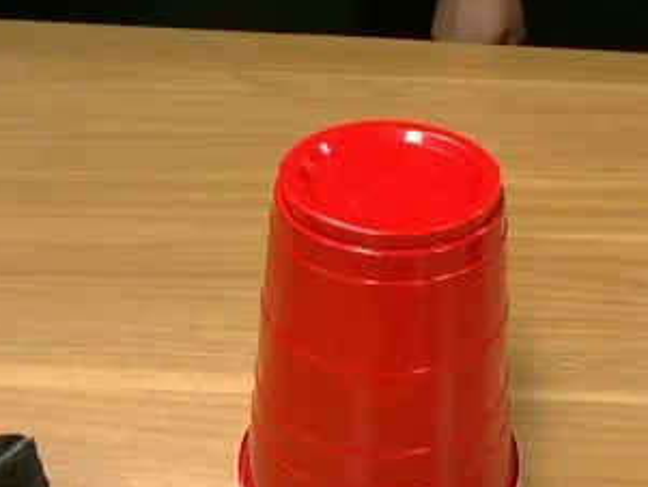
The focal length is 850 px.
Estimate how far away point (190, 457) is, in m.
0.283
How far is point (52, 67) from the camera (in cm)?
53.8
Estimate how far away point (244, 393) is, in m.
0.310
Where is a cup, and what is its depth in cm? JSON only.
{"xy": [379, 470], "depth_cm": 22.6}
